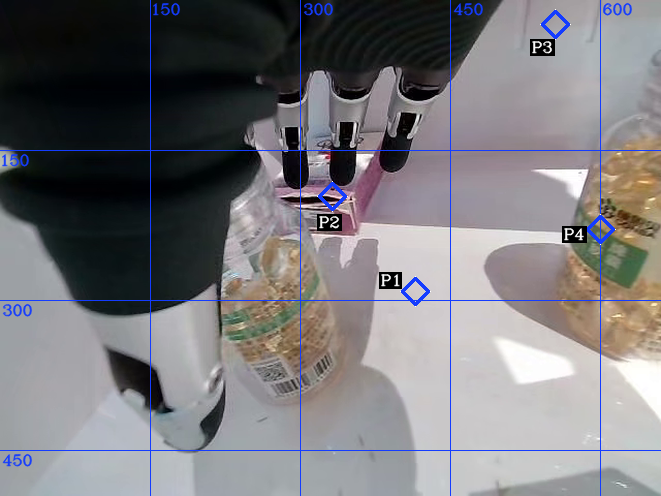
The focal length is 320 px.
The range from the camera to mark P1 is 18.2 cm.
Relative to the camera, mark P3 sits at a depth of 22.0 cm.
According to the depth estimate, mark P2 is 21.0 cm from the camera.
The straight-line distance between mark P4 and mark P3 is 19.5 cm.
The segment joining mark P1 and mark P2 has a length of 8.0 cm.
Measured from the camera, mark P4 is 11.3 cm away.
